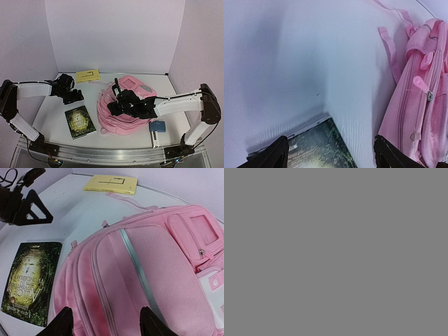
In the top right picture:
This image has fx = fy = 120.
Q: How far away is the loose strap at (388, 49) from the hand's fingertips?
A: 20.9 cm
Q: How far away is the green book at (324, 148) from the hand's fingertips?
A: 8.4 cm
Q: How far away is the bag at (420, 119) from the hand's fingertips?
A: 13.5 cm
